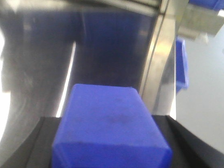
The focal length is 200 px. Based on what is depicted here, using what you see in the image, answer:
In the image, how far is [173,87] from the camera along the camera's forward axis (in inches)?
14.79

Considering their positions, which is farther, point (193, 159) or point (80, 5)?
point (80, 5)

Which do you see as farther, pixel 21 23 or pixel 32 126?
pixel 21 23

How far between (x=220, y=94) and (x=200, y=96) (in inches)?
5.81

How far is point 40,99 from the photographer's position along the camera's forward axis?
337mm

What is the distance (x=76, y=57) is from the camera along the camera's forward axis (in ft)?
1.345

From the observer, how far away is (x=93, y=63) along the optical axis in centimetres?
40.0

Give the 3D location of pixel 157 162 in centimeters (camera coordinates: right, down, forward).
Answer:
(1.4, 2.5, 6.6)

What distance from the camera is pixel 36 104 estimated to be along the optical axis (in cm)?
32.9

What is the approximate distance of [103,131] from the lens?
0.247ft

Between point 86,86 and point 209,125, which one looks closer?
point 86,86

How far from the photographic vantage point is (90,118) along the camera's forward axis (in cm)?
8.4

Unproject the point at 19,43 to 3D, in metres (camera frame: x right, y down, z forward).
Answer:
(-0.199, -0.088, 0.427)

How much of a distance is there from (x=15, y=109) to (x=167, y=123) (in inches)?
11.19

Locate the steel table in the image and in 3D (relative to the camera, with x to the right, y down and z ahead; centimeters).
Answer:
[36, 46], at (-16.2, -8.2, 42.5)

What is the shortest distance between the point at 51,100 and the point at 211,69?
1454mm

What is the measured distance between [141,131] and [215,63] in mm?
1684

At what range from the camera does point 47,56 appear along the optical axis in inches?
16.00
